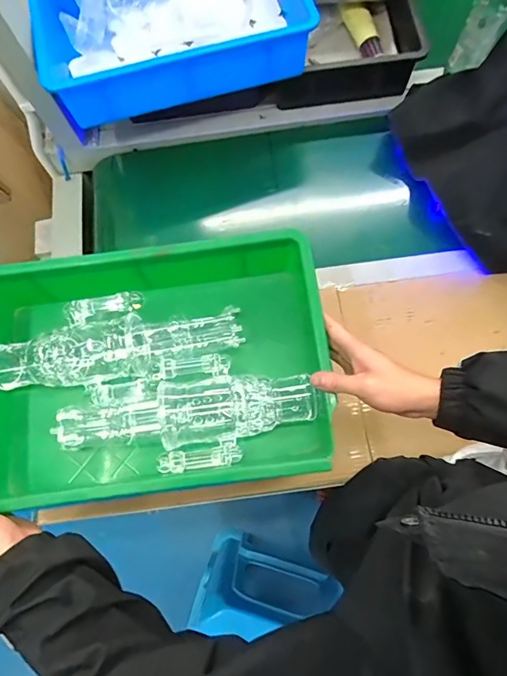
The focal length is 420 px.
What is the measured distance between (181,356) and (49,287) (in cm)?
19.0

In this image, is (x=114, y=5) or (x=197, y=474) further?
(x=114, y=5)

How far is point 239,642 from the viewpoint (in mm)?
336

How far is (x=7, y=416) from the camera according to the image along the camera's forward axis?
1.690ft

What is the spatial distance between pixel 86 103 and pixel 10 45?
11.1 cm

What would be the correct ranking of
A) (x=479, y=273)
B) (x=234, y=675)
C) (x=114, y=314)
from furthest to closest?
(x=479, y=273) → (x=114, y=314) → (x=234, y=675)

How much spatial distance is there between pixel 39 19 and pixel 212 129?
0.312m

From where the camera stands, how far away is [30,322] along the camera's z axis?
57.5 centimetres

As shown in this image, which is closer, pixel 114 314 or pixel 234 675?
pixel 234 675

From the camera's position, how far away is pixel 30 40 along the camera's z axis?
62.6cm

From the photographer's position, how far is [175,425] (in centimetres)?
49.4

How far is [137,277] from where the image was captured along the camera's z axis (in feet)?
1.773

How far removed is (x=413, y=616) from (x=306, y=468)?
19.3cm

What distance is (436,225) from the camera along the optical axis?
2.304 ft

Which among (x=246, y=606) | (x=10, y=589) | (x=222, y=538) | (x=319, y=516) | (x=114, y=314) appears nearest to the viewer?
(x=10, y=589)

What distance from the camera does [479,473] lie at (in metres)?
0.382

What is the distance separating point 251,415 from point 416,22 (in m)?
0.773

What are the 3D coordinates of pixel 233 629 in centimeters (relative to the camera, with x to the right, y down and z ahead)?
(-3.6, 54.6, 78.1)

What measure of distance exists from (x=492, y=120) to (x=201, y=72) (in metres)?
0.504

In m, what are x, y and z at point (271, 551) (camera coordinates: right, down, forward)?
(0.053, 0.618, 1.205)

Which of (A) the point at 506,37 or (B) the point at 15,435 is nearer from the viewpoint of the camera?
(B) the point at 15,435

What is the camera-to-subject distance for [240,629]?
30.73 inches

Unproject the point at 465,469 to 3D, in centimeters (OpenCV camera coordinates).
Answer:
(20.5, 12.7, 39.9)
